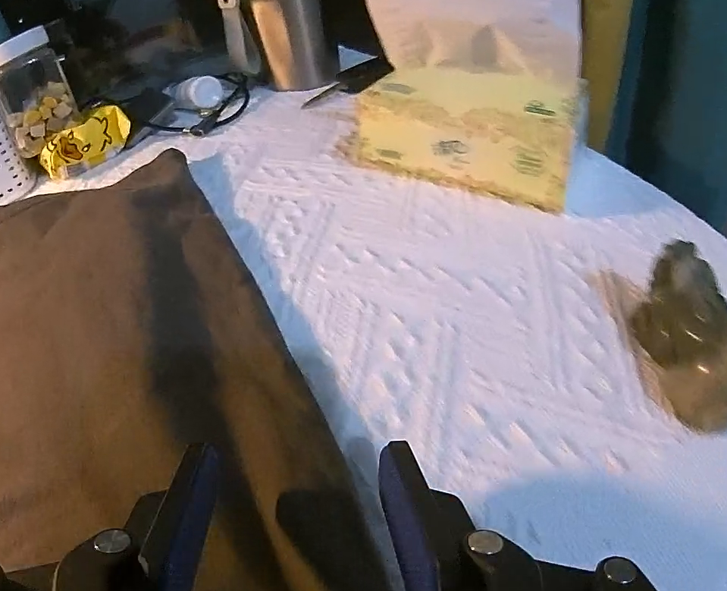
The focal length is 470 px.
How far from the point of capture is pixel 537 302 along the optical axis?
0.19m

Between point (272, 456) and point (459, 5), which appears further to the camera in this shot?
point (459, 5)

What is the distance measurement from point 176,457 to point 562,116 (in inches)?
8.71

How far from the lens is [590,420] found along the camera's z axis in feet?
0.47

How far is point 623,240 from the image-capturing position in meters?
0.21

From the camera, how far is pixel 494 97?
21.9 cm

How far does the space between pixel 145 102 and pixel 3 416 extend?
35.2cm

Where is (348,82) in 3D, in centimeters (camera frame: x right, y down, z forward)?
(-0.8, -18.7, 38.2)

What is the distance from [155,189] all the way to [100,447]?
0.17m

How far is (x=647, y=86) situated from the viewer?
64.2cm

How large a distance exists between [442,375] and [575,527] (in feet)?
0.24

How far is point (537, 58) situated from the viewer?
0.21 meters

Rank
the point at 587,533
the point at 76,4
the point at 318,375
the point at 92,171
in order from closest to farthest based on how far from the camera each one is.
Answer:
the point at 587,533
the point at 318,375
the point at 92,171
the point at 76,4

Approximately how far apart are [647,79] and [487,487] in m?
0.81

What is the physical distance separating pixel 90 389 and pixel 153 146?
0.27m

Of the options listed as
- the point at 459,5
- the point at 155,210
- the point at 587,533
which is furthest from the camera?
the point at 155,210

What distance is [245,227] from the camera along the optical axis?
0.24m

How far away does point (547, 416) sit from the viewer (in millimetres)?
148

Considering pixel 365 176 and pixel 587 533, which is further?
pixel 365 176

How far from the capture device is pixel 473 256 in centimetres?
21.0

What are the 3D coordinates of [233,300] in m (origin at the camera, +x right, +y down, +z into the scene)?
(-0.055, 0.002, 0.192)

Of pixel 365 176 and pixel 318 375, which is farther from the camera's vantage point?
pixel 365 176

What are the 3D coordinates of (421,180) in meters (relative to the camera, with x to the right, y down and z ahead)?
(0.034, -0.065, 0.261)
